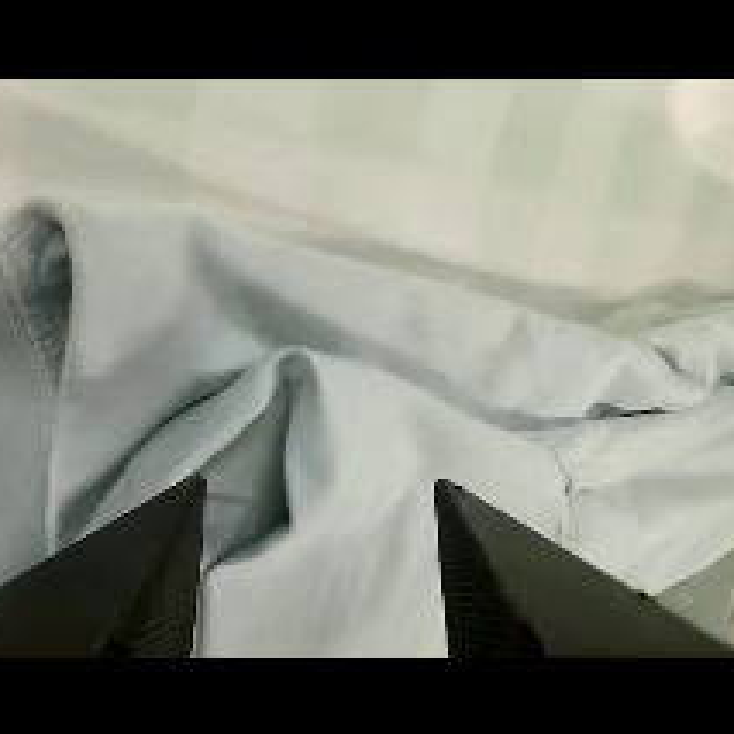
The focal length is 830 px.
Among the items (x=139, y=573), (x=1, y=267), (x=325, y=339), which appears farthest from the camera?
(x=325, y=339)

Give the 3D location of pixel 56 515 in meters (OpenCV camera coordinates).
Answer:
(-0.071, 0.034, 0.188)

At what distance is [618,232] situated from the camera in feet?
1.11

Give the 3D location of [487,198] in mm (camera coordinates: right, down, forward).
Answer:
(39, -55, 272)

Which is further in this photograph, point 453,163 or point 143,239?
point 453,163

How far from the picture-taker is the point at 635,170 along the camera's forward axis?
33.3cm

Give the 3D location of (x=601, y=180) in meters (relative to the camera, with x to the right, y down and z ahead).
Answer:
(0.088, -0.070, 0.317)

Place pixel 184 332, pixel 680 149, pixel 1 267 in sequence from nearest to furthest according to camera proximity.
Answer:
pixel 1 267 < pixel 184 332 < pixel 680 149

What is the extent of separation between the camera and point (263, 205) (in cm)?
20.9

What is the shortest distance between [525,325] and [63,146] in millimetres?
187

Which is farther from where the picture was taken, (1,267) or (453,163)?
(453,163)

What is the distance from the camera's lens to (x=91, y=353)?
182 millimetres

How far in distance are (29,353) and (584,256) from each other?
0.22m

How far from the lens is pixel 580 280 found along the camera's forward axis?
12.91 inches

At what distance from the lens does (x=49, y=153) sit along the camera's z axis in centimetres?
16.7

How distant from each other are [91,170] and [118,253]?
0.02 m

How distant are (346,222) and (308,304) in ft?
0.09

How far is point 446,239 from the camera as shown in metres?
0.26

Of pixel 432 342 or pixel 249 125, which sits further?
pixel 432 342

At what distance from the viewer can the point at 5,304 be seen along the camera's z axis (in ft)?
0.55

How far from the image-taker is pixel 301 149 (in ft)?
0.70

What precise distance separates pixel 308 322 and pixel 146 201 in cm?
5.8

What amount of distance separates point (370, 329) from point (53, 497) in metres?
0.10
